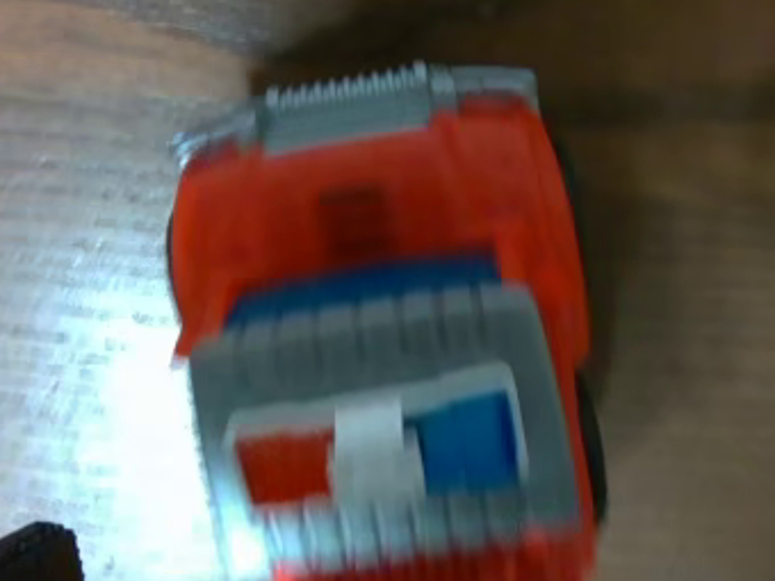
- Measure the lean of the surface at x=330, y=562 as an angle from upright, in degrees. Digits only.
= 86
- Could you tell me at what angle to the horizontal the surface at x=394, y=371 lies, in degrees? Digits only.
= 42
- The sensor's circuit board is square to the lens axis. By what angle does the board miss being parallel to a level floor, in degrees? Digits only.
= 19
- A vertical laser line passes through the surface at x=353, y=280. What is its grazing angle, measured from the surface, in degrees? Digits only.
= 12
